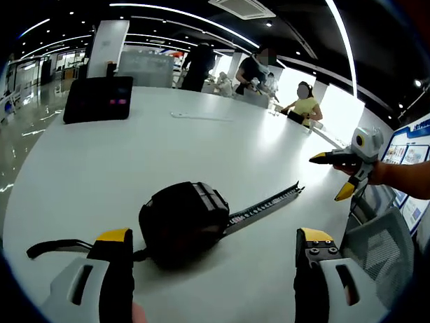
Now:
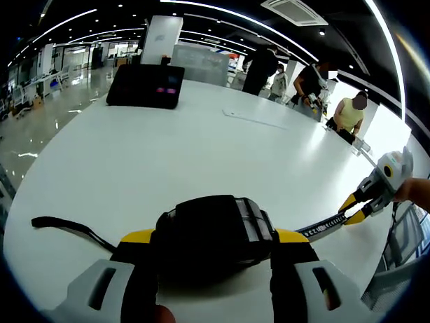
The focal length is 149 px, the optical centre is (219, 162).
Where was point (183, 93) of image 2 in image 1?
[133, 101]
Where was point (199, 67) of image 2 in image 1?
[144, 70]
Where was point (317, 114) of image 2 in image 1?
[264, 101]
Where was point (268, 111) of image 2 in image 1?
[217, 107]
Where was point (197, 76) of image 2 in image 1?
[142, 79]
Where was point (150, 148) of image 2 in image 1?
[114, 160]
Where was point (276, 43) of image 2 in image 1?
[221, 38]
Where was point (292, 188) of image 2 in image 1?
[247, 174]
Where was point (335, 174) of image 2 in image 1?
[287, 155]
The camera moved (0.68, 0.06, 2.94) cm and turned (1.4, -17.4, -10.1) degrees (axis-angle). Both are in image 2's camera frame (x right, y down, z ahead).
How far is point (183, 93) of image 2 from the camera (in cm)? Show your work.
Same point in image 1: (133, 101)
Lens distortion: too large to triangulate
Estimated depth ≈ 58.4 cm
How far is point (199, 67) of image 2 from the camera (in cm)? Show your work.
Same point in image 1: (144, 70)
Lens distortion: too large to triangulate
Estimated depth ≈ 97.0 cm
